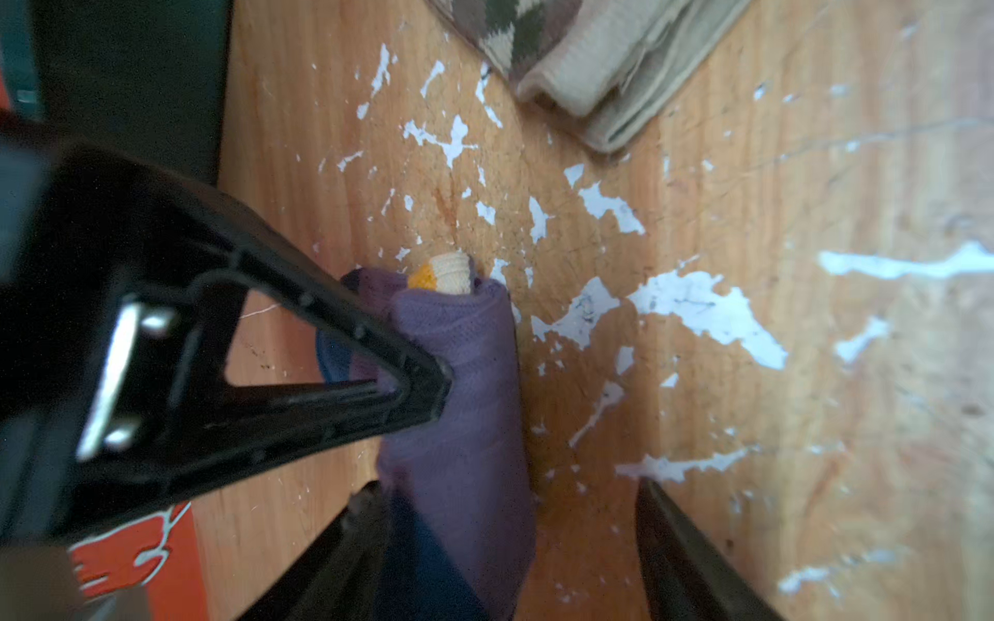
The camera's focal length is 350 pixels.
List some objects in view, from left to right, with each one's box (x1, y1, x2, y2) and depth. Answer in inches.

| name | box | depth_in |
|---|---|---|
| purple folded cloth | [359, 269, 535, 619] | 4.2 |
| camouflage cloth | [428, 0, 750, 153] | 3.1 |

